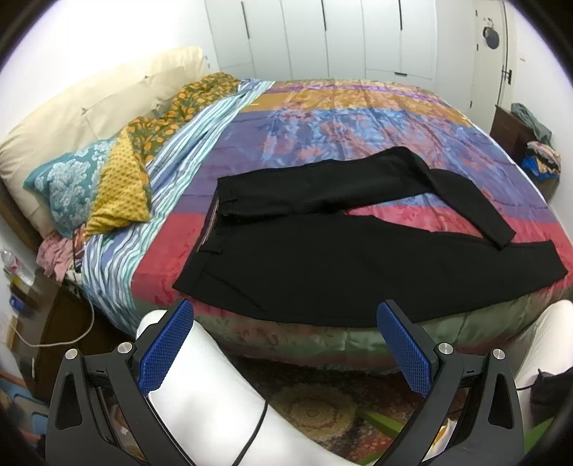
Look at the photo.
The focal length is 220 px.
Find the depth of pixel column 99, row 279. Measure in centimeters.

37.8 centimeters

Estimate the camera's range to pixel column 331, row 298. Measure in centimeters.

30.2 centimeters

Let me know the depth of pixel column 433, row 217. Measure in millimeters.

393 millimeters

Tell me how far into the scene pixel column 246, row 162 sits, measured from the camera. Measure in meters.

0.602 meters

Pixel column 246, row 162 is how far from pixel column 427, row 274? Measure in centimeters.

53.1 centimeters

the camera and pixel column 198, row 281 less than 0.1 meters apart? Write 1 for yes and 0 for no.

0

